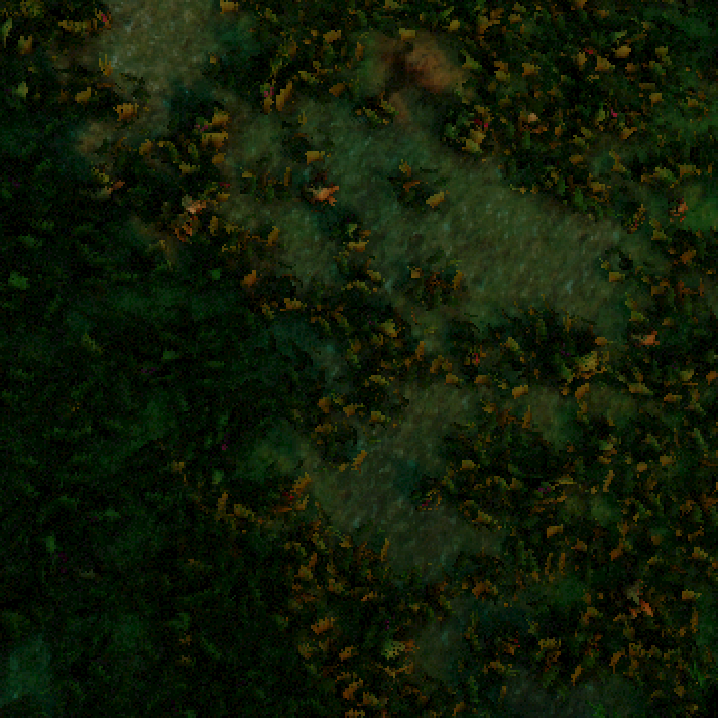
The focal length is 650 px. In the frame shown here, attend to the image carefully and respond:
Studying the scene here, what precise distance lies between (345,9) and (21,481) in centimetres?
716

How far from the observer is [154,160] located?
7821mm

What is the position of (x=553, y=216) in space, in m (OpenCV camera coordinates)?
(2.75, -2.07, 9.09)

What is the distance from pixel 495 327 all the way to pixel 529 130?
2.84 meters

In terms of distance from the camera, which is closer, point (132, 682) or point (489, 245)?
point (132, 682)

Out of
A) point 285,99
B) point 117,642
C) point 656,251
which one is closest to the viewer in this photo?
point 117,642

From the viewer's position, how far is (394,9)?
8.58 meters

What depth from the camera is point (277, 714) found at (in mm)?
8359

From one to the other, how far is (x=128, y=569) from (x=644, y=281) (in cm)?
780

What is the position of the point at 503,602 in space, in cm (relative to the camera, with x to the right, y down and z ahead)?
(189, 314, 939)

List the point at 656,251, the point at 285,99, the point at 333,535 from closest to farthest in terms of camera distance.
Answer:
the point at 285,99 → the point at 333,535 → the point at 656,251

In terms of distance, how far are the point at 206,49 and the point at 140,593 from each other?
674 cm

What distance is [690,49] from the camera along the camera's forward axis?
9773 millimetres

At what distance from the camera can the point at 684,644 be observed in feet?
31.7

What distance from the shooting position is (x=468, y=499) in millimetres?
9253

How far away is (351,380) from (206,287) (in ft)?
7.51

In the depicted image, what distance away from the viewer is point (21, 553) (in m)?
6.99

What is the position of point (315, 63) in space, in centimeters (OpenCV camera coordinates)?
(-60, -405, 826)

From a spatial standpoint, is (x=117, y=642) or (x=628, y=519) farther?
(x=628, y=519)

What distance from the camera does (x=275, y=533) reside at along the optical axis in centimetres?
855

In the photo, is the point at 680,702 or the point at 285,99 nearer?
the point at 285,99

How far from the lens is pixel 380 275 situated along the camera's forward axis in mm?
8679

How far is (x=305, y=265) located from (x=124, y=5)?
406 centimetres
